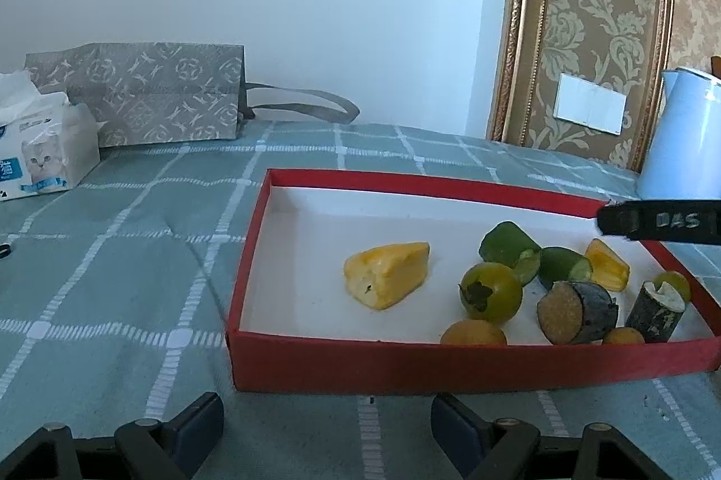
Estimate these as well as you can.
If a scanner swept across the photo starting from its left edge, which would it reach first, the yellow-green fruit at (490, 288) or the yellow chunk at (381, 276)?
the yellow chunk
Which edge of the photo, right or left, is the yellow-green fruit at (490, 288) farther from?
left
